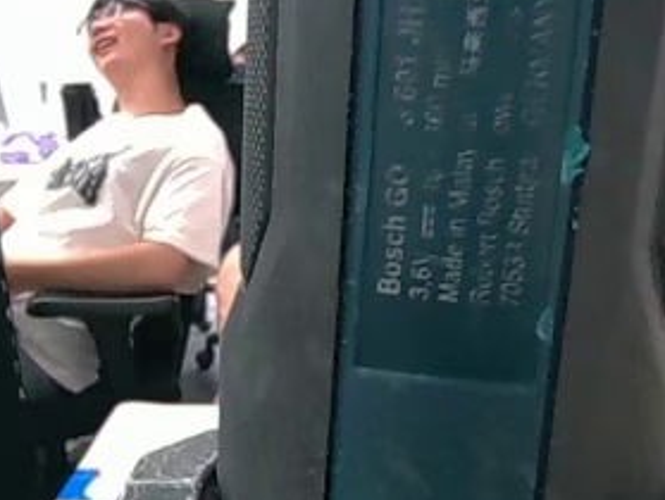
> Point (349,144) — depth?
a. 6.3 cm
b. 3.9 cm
a.
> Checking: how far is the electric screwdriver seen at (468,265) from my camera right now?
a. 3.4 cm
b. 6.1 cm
b.
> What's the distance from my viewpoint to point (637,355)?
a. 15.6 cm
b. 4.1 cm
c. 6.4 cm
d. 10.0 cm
c.
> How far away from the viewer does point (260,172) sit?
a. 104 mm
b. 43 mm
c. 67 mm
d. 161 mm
c.
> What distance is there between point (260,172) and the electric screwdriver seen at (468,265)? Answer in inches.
0.6 in
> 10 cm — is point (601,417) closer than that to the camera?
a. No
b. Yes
b.
